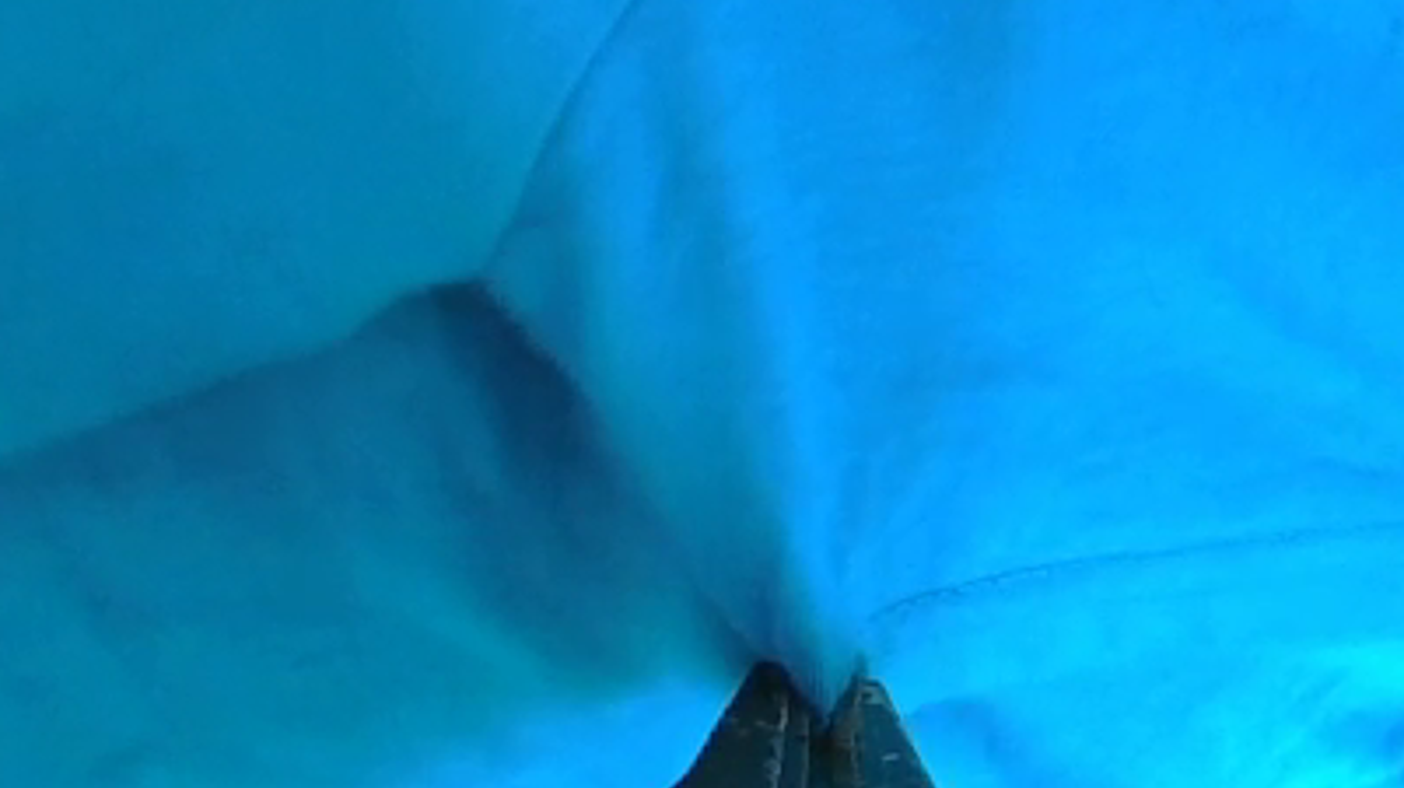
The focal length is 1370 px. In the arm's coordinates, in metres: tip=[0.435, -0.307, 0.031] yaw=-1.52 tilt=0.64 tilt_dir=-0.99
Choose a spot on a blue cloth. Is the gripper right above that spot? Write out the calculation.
Blue cloth: at (442, 218)
Going straight down, the gripper lands at: (772, 643)
Gap right in the picture ≈ -0.030 m
Gap up in the picture ≈ 0.056 m
Picture right, in the arm's axes = (cos(yaw), sin(yaw)) = (cos(-1.52), sin(-1.52)) = (0.051, -0.999)
Picture up, in the arm's axes = (-sin(yaw), cos(yaw)) = (0.999, 0.051)
Move = gap right × picture right + gap up × picture up = -0.030 × (0.051, -0.999) + 0.056 × (0.999, 0.051) = (0.054, 0.033) m
Target = tip + move = (0.435, -0.307) + (0.054, 0.033) = (0.489, -0.274) m
Distance to move = √(0.054² + 0.033²) = 0.063 m
Lined up (within 0.02 m)? 0.063 ≥ 0.02, so no
